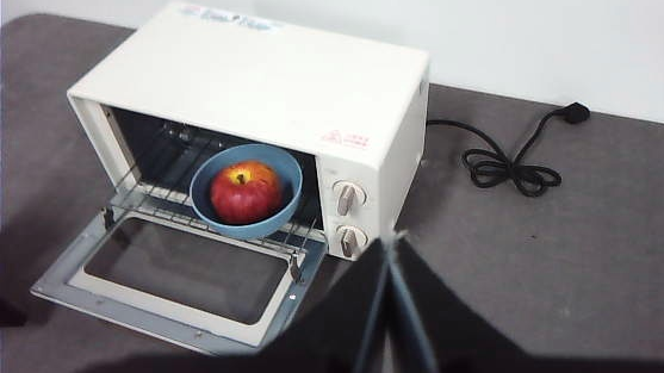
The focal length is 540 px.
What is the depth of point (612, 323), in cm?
62.9
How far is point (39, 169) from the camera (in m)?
0.77
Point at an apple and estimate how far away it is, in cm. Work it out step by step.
Position in the image: (247, 192)
Edge pixels: (211, 204), (279, 181)
Size in pixels = sqrt((279 - 211)^2 + (204 - 181)^2) = 72 px
Physical size: about 7.4 cm
Depth = focal length * physical size / size in pixels = 540 * 7.4 / 72 = 55.5 cm
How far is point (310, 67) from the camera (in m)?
0.63
